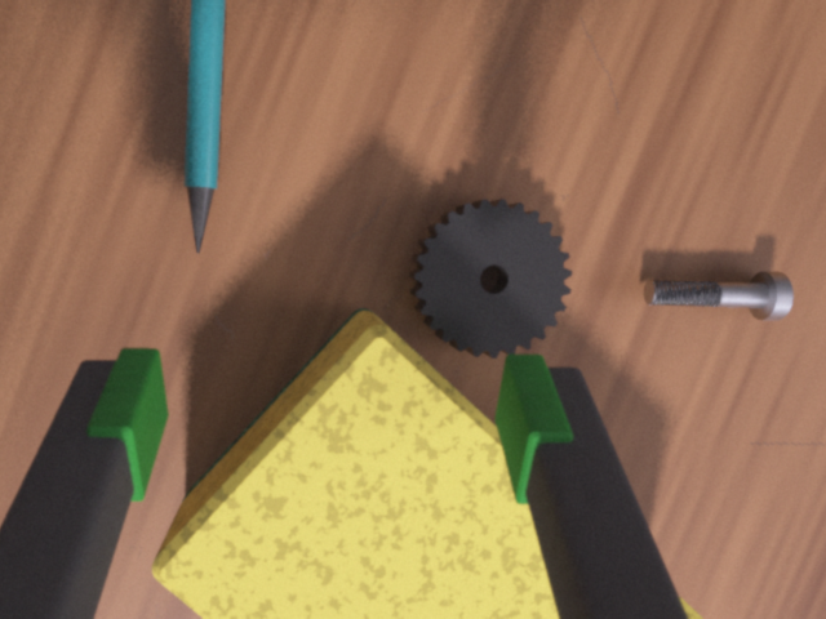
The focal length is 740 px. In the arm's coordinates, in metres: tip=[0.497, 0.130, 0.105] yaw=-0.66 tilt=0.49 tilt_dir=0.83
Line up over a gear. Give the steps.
Gear: at (514, 289)
Spot straight below the gripper: (332, 378)
Error right in the image ~ 0.040 m
Error up in the image ~ 0.015 m
Image right, in the arm's axes = (cos(yaw), sin(yaw)) = (cos(-0.66), sin(-0.66)) = (0.790, -0.613)
Image up, in the arm's axes = (-sin(yaw), cos(yaw)) = (0.613, 0.790)
Move = error right * image right + error up * image up = 0.040 * (0.790, -0.613) + 0.015 * (0.613, 0.790) = (0.041, -0.013) m
Target = tip + move = (0.497, 0.130) + (0.041, -0.013) = (0.538, 0.117) m
Length of the move = sqrt(0.041**2 + (-0.013)**2) = 0.043 m
Lined up before the move (within 0.02 m)? 0.043 >= 0.02, so no
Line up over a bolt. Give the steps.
Bolt: at (750, 295)
Spot straight below the gripper: (332, 378)
Error right in the image ~ 0.097 m
Error up in the image ~ 0.014 m
Image right, in the arm's axes = (cos(yaw), sin(yaw)) = (cos(-0.66), sin(-0.66)) = (0.790, -0.613)
Image up, in the arm's axes = (-sin(yaw), cos(yaw)) = (0.613, 0.790)
Move = error right * image right + error up * image up = 0.097 * (0.790, -0.613) + 0.014 * (0.613, 0.790) = (0.085, -0.048) m
Target = tip + move = (0.497, 0.130) + (0.085, -0.048) = (0.582, 0.082) m
Length of the move = sqrt(0.085**2 + (-0.048)**2) = 0.098 m
Lined up before the move (within 0.02 m)? 0.098 >= 0.02, so no
